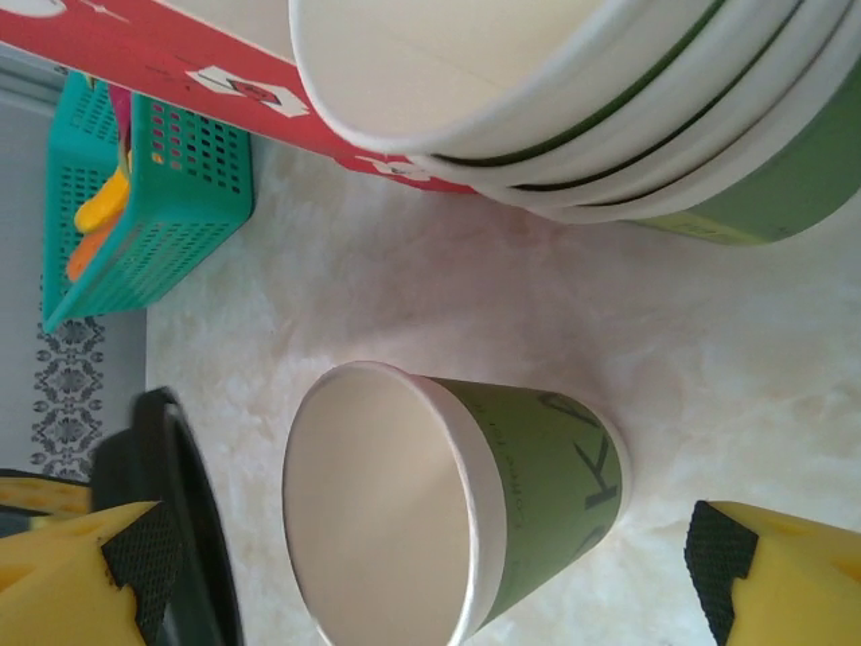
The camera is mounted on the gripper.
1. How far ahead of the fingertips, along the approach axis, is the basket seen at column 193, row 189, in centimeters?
Around 34.3 centimeters
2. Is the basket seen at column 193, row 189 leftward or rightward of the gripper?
Left
